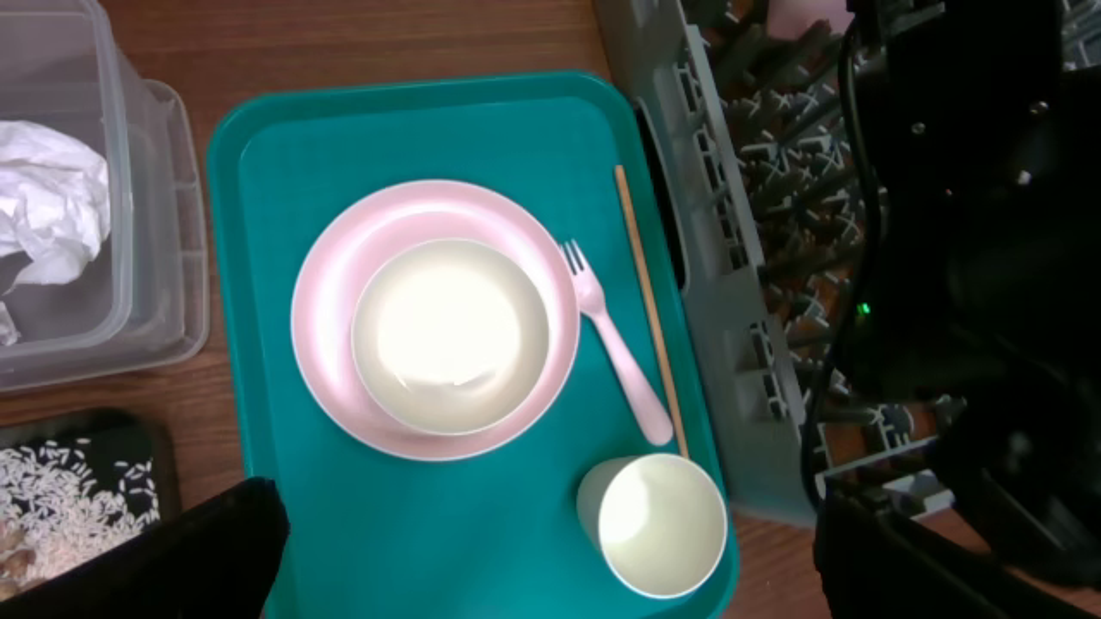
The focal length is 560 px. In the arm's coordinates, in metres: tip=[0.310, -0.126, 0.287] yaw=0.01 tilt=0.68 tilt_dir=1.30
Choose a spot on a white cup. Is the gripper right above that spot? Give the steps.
White cup: at (651, 506)
Spot straight below the gripper: (455, 443)
Error right in the image ≈ 0.129 m
Error up in the image ≈ -0.040 m
Image right, in the arm's axes = (cos(yaw), sin(yaw)) = (cos(0.01), sin(0.01)) = (1.000, 0.010)
Image up, in the arm's axes = (-sin(yaw), cos(yaw)) = (-0.010, 1.000)
Move = error right × image right + error up × image up = 0.129 × (1.000, 0.010) + (-0.040) × (-0.010, 1.000) = (0.129, -0.039) m
Target = tip + move = (0.310, -0.126) + (0.129, -0.039) = (0.439, -0.165) m
Length of the move = √(0.129² + (-0.039)²) = 0.135 m
Lined up (within 0.02 m)? 0.135 ≥ 0.02, so no
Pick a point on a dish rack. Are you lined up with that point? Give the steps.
Dish rack: at (747, 91)
Spot straight below the gripper: (455, 443)
Error right in the image ≈ 0.221 m
Error up in the image ≈ 0.277 m
Image right, in the arm's axes = (cos(yaw), sin(yaw)) = (cos(0.01), sin(0.01)) = (1.000, 0.010)
Image up, in the arm's axes = (-sin(yaw), cos(yaw)) = (-0.010, 1.000)
Move = error right × image right + error up × image up = 0.221 × (1.000, 0.010) + 0.277 × (-0.010, 1.000) = (0.218, 0.279) m
Target = tip + move = (0.310, -0.126) + (0.218, 0.279) = (0.528, 0.153) m
Length of the move = √(0.218² + 0.279²) = 0.354 m
Lined up (within 0.02 m)? 0.354 ≥ 0.02, so no
